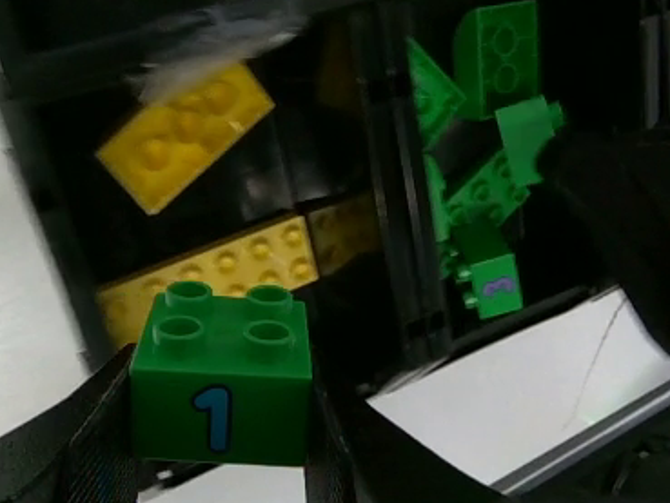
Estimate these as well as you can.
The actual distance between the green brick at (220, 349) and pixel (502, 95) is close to 23.6 cm.
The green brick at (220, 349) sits 12.7 cm from the camera.
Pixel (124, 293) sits 27.8 cm from the camera.
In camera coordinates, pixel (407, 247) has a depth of 25.6 cm.
